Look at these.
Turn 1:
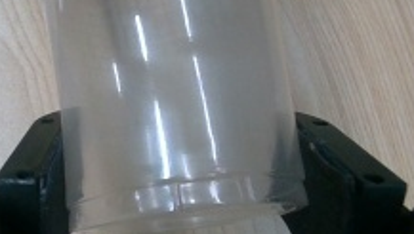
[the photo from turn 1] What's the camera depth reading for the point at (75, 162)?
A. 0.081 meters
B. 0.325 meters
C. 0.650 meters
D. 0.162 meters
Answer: A
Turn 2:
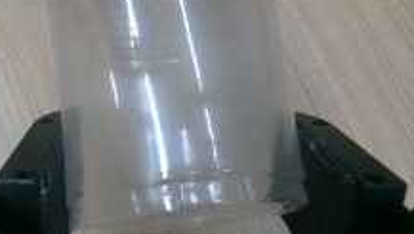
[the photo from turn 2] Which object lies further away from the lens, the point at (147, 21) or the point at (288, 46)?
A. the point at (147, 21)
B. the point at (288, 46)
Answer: B
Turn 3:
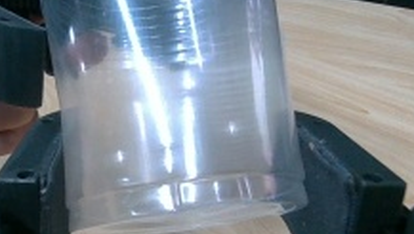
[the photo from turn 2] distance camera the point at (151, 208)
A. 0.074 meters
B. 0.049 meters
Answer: A
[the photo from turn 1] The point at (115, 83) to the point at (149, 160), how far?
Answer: 0.016 meters.
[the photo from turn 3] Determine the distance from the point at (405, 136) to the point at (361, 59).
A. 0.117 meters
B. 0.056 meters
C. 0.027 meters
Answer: A
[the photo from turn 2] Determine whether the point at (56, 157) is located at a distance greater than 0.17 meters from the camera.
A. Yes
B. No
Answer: B
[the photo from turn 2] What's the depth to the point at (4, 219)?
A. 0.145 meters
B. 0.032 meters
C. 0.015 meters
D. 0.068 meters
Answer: D
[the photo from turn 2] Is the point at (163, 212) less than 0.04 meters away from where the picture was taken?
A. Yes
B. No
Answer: B
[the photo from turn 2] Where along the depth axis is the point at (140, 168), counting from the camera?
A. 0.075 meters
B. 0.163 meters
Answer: A
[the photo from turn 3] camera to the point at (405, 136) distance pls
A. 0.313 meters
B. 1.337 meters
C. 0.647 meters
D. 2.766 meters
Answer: A
